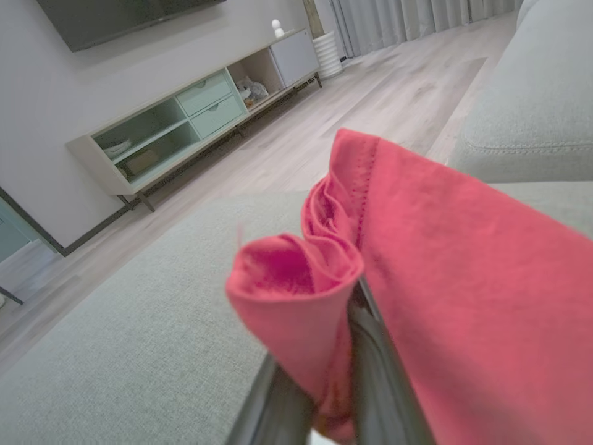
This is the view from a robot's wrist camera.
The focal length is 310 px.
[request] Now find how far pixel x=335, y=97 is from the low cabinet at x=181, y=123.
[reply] 113.3 cm
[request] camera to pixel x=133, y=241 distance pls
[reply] 166.9 cm
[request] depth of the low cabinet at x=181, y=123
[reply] 194.8 cm
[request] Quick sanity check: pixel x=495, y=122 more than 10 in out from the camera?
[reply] Yep
